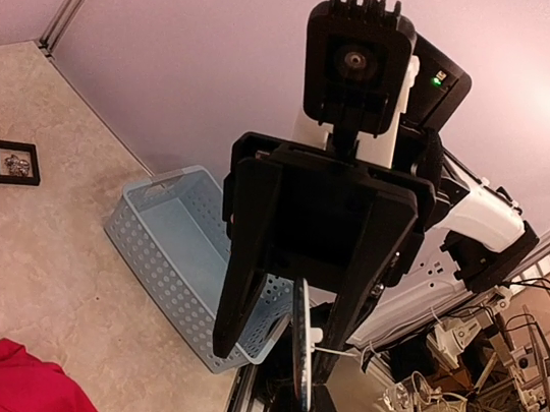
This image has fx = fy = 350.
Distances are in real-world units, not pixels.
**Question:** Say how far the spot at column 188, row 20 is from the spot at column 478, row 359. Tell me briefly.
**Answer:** Around 3.994 meters.

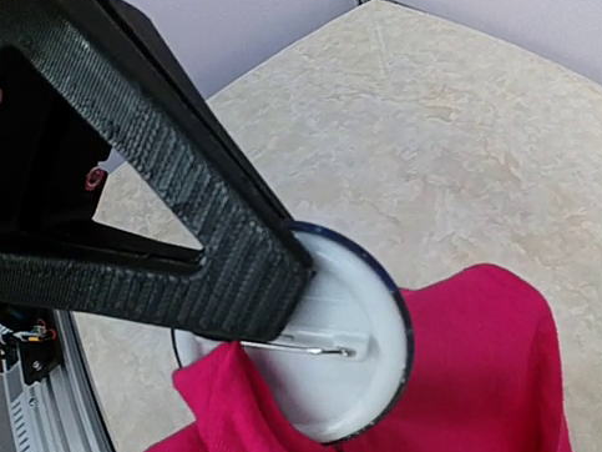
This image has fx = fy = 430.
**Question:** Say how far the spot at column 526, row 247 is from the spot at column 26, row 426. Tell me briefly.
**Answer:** Around 0.584 meters.

